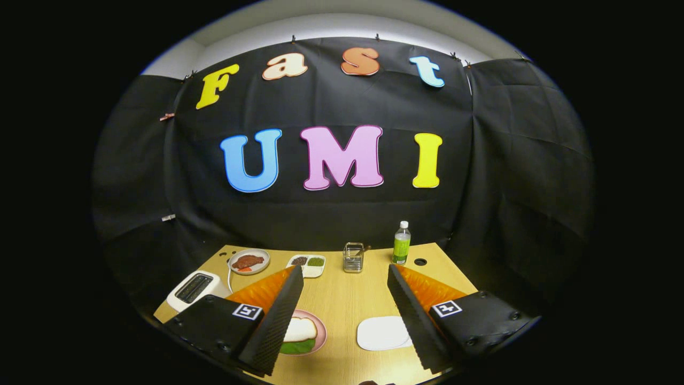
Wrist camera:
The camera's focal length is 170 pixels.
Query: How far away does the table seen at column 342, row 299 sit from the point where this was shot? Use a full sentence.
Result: The table seen at column 342, row 299 is at a depth of 48cm.
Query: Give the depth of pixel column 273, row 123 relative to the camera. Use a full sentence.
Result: In camera coordinates, pixel column 273, row 123 has a depth of 69cm.
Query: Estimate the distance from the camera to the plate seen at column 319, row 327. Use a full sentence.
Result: The distance between the lens and the plate seen at column 319, row 327 is 34cm.
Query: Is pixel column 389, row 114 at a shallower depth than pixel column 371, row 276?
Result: No.
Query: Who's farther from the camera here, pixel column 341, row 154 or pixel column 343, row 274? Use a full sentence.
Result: Ranking pixel column 341, row 154 and pixel column 343, row 274 by depth, the farther comes out as pixel column 341, row 154.
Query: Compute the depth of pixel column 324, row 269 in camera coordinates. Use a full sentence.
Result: In this image, the depth of pixel column 324, row 269 is roughly 67cm.
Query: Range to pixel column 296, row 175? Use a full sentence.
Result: The distance from the camera to pixel column 296, row 175 is 76cm.
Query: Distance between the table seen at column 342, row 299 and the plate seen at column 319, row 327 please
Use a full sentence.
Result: The segment joining the table seen at column 342, row 299 and the plate seen at column 319, row 327 has a length of 15cm.
